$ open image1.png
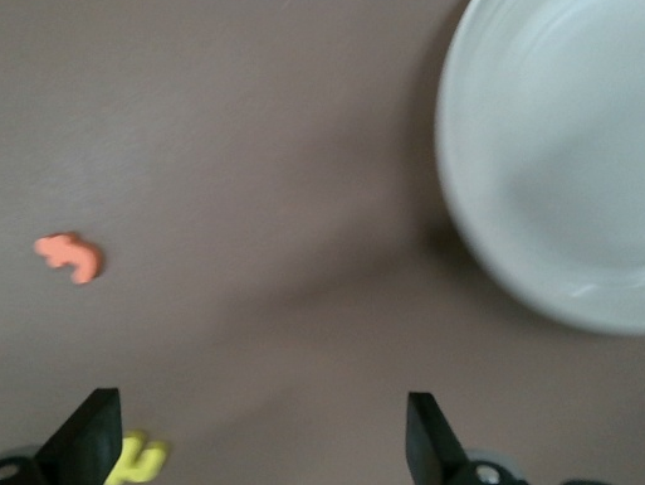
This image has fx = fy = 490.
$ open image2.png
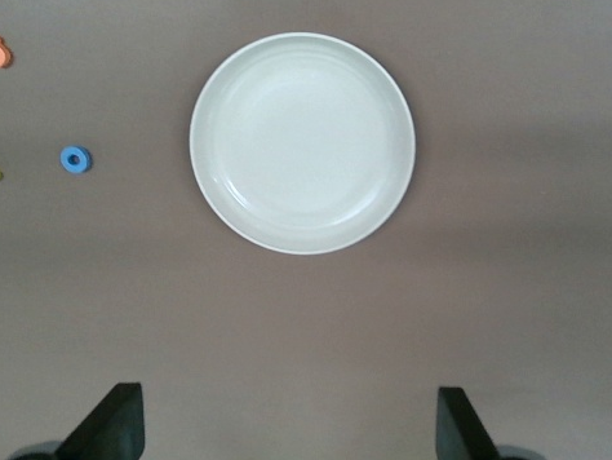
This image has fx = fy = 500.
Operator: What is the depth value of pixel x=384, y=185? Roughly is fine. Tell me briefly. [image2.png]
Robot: Depth: 18 inches.
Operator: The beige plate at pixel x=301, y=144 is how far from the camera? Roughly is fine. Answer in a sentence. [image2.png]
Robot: It's 18 inches away.
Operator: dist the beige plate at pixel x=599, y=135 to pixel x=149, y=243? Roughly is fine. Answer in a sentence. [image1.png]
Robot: They're about 9 inches apart.
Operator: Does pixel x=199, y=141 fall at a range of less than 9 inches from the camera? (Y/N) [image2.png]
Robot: N.
